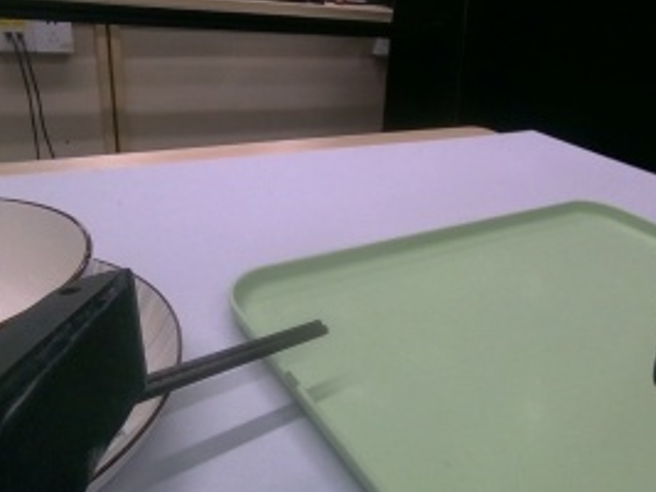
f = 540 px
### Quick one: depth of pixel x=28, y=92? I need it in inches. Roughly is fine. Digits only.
56

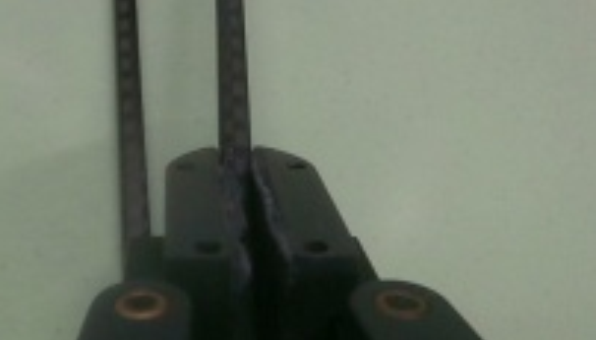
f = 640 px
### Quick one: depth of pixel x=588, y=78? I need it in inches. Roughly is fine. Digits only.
8

